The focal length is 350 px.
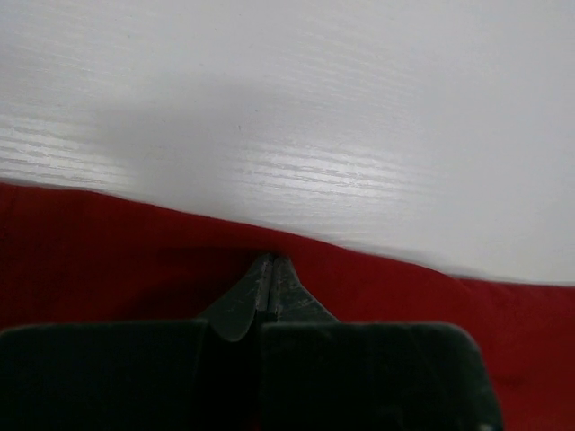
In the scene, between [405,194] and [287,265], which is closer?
[287,265]

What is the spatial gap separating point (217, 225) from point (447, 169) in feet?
0.391

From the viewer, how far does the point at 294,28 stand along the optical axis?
140 mm

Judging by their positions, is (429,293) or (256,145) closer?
(256,145)

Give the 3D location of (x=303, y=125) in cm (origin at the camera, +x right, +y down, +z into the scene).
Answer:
(0.6, -4.0, 14.8)

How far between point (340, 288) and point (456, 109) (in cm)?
10.7

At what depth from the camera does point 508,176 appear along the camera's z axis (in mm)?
194

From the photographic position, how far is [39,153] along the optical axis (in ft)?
0.387

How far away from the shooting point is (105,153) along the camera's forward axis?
0.125 m

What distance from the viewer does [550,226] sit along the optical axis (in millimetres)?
213

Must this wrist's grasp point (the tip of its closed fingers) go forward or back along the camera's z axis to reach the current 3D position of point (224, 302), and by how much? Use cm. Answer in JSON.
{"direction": "back", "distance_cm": 5.8}

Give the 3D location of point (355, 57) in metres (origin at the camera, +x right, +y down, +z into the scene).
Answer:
(0.028, -0.071, 0.151)

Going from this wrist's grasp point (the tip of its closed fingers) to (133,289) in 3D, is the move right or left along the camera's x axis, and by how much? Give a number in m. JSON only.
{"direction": "left", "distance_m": 0.055}

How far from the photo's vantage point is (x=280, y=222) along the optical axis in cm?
15.2

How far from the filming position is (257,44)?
0.448 ft

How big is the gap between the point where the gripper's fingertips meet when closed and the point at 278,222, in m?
0.016

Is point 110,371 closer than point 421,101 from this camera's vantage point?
Yes

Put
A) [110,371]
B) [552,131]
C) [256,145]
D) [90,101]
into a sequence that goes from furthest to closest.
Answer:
1. [552,131]
2. [256,145]
3. [90,101]
4. [110,371]

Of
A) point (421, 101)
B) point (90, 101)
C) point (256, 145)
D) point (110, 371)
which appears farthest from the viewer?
point (421, 101)

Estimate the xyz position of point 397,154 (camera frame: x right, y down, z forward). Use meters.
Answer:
(0.051, -0.031, 0.167)

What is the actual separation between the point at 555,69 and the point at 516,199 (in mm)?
74

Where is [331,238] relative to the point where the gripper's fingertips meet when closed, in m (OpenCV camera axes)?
(0.025, -0.008, 0.013)

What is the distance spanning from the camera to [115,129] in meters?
0.125

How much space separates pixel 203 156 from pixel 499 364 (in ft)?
0.648

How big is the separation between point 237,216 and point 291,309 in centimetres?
6.8

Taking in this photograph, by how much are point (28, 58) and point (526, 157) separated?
234 millimetres

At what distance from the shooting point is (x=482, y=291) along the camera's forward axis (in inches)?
7.50
